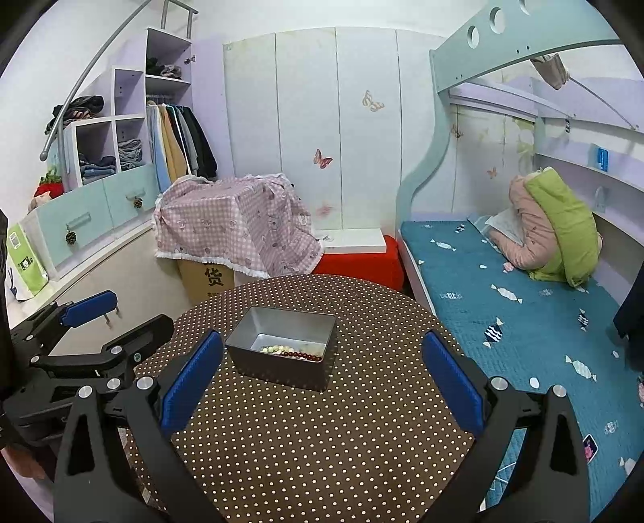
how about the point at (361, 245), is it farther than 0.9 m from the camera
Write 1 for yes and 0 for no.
1
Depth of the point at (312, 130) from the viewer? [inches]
About 56.4 in from the camera.
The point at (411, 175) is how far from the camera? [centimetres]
About 148.7 cm from the camera.
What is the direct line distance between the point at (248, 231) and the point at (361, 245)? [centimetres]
About 70.7 cm, straight-line.
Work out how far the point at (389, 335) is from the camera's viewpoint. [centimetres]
Maybe 39.7 cm.
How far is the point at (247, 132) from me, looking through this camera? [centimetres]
145.0 cm, roughly.
